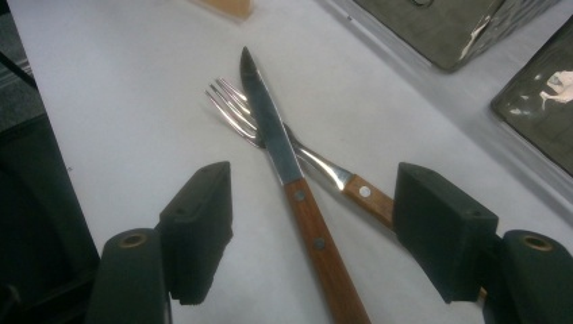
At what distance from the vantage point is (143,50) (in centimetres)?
22.5

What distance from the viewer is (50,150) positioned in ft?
0.829

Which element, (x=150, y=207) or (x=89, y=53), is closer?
(x=150, y=207)

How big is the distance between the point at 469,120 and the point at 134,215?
21.3 centimetres

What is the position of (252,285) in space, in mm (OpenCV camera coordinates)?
(-18, 64, 151)

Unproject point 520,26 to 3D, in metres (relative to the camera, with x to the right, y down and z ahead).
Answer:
(0.172, -0.100, 0.214)

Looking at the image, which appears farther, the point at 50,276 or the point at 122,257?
the point at 50,276

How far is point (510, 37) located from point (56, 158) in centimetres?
37.0

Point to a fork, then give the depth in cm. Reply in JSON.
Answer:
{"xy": [233, 112], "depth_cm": 19.6}

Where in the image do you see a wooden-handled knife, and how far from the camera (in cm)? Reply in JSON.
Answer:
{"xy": [270, 127], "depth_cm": 18.1}

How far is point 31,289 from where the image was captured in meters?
0.192

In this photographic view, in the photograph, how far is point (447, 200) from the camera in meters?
0.074

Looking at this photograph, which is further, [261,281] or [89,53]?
[89,53]

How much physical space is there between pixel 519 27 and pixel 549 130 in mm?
99

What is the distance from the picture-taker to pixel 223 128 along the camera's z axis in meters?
0.192

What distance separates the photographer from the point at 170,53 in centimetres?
22.3

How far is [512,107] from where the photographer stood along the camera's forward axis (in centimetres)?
17.2

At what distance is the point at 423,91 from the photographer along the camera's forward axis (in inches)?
7.78

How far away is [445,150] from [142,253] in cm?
17.5
